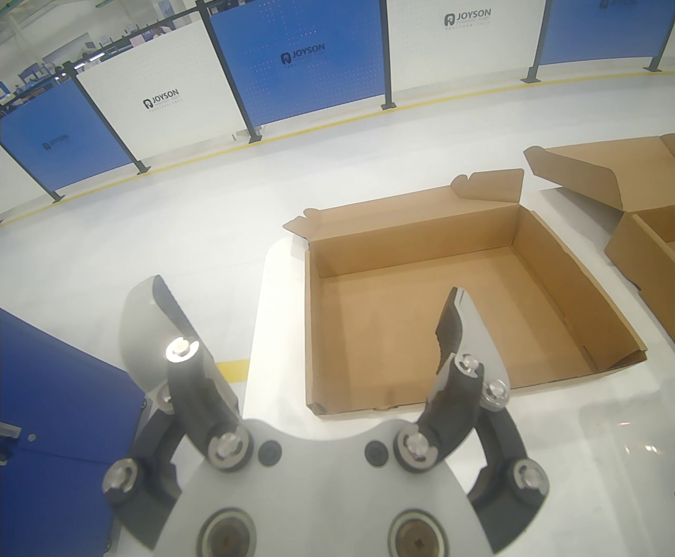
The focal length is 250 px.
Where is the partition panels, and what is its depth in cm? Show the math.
Position in the image: (295, 64)
Opposite edges: (229, 69), (381, 30)
Size in the image = sqrt((381 - 229)^2 + (69 - 30)^2) = 157 px
Physical size: about 148.2 cm
Distance from the camera = focal length * physical size / size in the image = 250 * 148.2 / 157 = 236.0 cm
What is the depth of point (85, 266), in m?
2.003
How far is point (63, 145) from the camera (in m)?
2.711
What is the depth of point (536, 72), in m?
2.350
